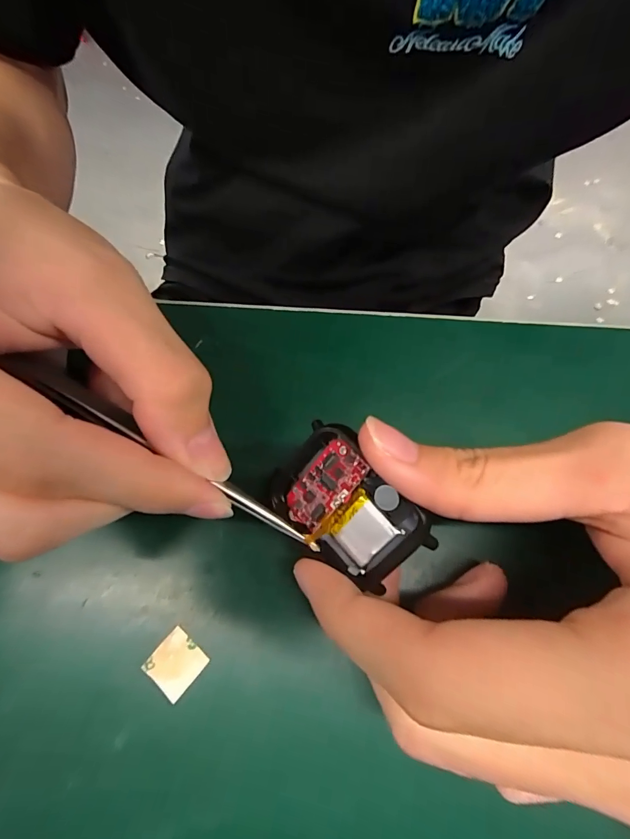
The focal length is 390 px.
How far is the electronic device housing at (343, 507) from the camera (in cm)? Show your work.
Edges: (317, 420), (430, 550)
True span ≈ 5.4 cm
Span in pixels = √((430 − 317)² + (550 − 420)²) = 172 px
Depth = focal length × true span ÷ span in pixels = 390 × 5.4 ÷ 172 = 12.2 cm
